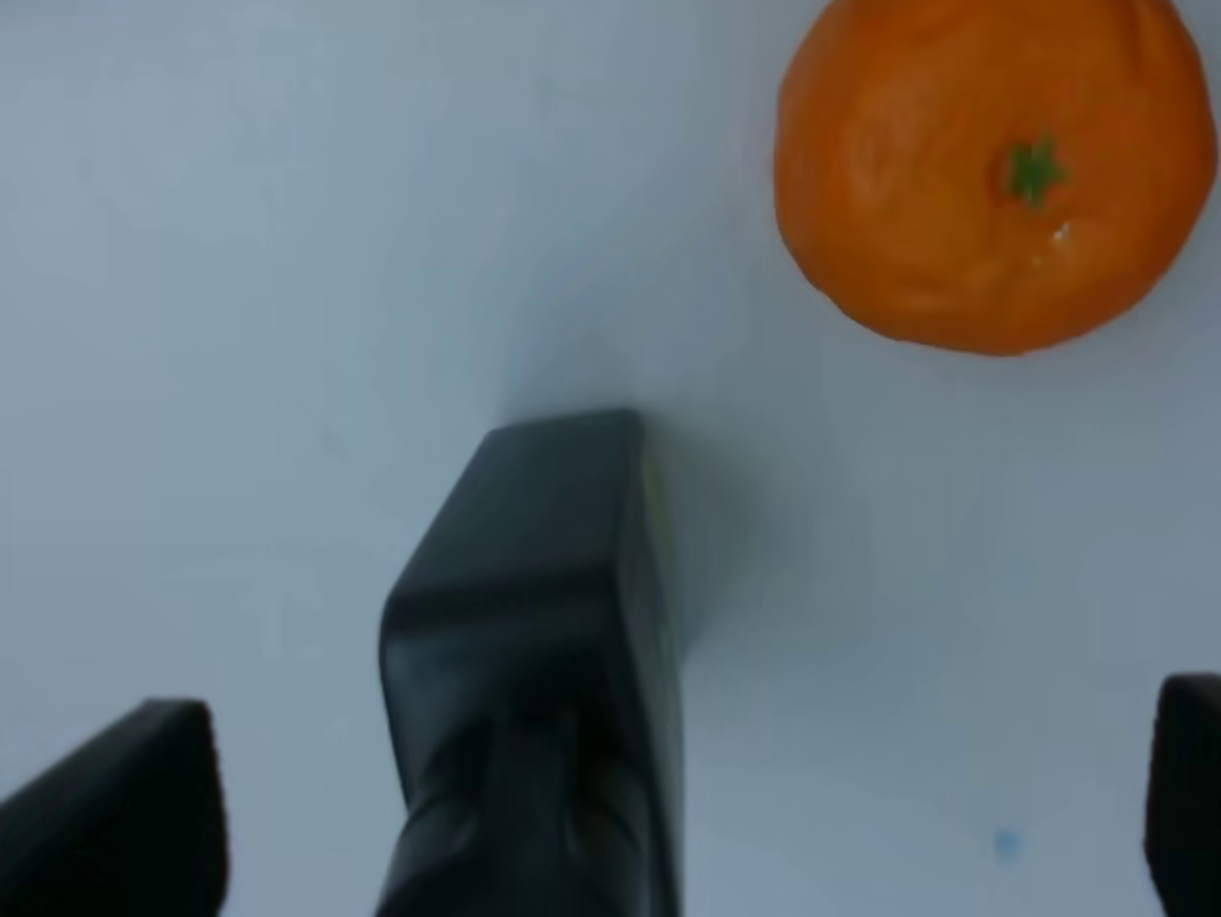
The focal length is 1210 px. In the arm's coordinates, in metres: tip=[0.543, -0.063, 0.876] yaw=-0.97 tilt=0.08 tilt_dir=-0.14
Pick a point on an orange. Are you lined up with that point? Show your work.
Orange: at (996, 150)
Going straight down, the gripper lands at: (625, 361)
Offset right in the picture ≈ 0.056 m
Offset up in the picture ≈ 0.048 m
Picture right, in the arm's axes = (cos(yaw), sin(yaw)) = (cos(-0.97), sin(-0.97)) = (0.565, -0.825)
Picture up, in the arm's axes = (-sin(yaw), cos(yaw)) = (0.825, 0.565)
Move = offset right * picture right + offset up * picture up = 0.056 * (0.565, -0.825) + 0.048 * (0.825, 0.565) = (0.071, -0.019) m
New position = tip + move = (0.543, -0.063) + (0.071, -0.019) = (0.614, -0.082) m
Length of the move = sqrt(0.071^2 + (-0.019)^2) = 0.073 m
Lined up (within 0.02 m)? 0.073 >= 0.02, so no
